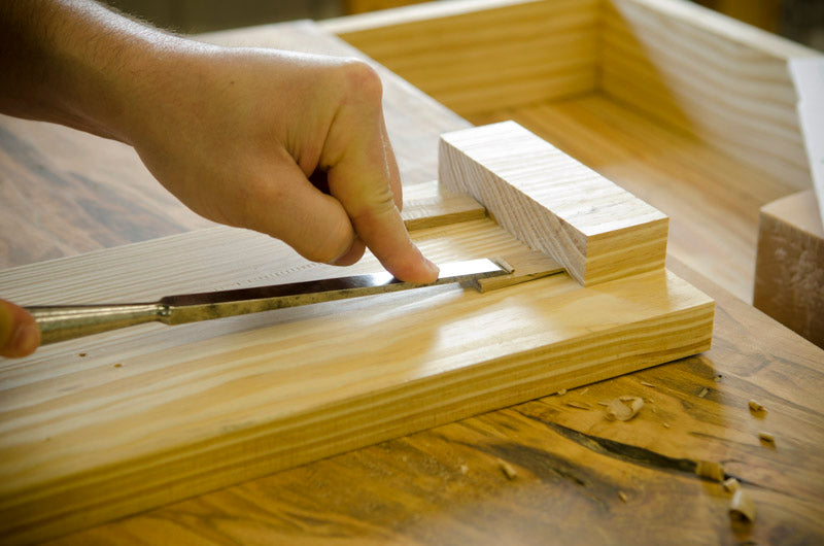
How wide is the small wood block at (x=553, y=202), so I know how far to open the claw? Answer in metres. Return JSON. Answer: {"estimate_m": 0.044}
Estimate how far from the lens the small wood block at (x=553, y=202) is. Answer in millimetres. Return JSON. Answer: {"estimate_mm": 563}
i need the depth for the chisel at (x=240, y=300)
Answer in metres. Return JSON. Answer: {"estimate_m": 0.509}
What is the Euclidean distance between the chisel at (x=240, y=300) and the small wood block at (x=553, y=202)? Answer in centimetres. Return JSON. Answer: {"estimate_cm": 15.0}
